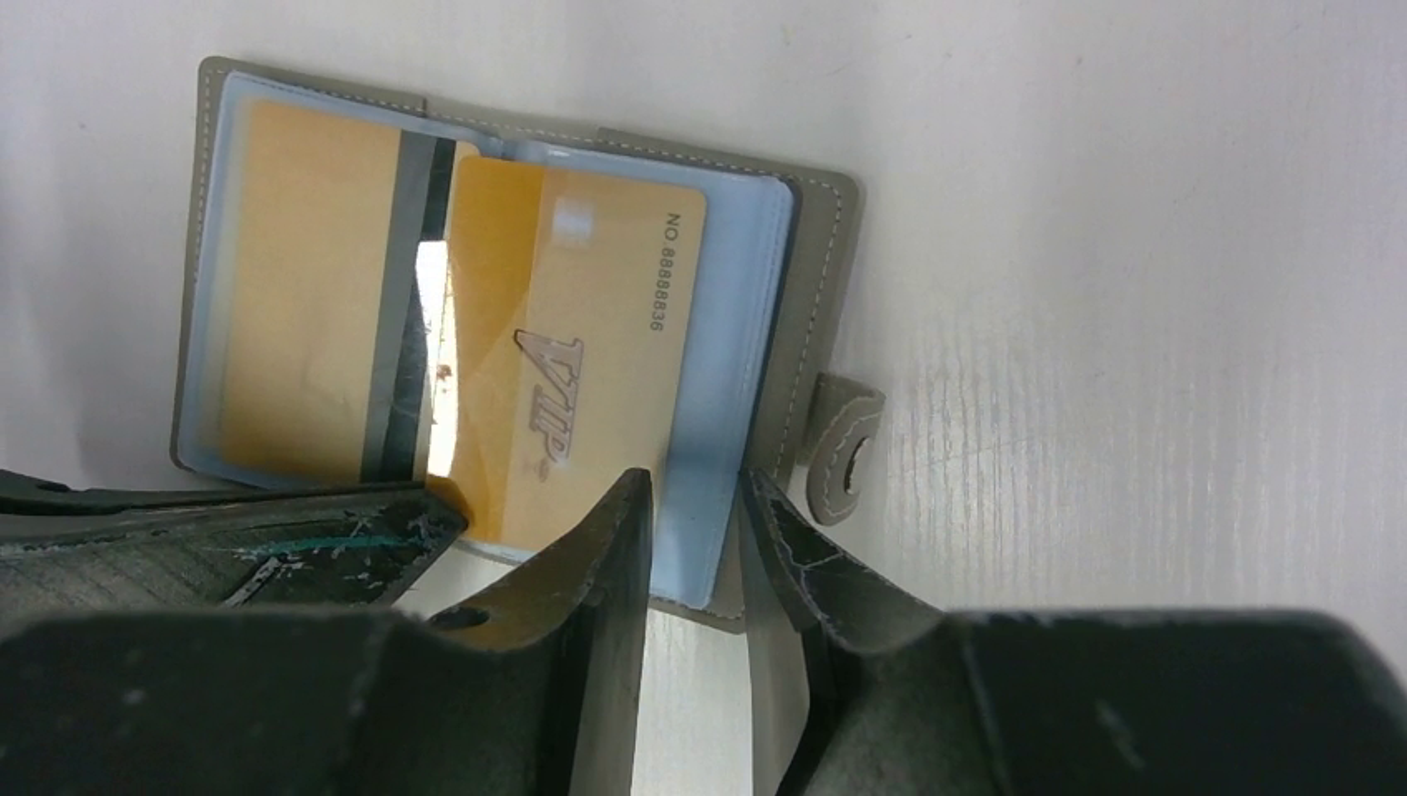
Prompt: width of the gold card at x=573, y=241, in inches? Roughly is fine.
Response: 2

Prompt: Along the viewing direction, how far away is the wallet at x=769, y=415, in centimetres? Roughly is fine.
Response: 16

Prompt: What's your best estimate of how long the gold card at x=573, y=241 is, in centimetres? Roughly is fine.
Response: 8

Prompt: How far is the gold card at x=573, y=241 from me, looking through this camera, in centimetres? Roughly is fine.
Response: 15

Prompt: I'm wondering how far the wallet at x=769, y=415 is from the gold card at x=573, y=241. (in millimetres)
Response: 56

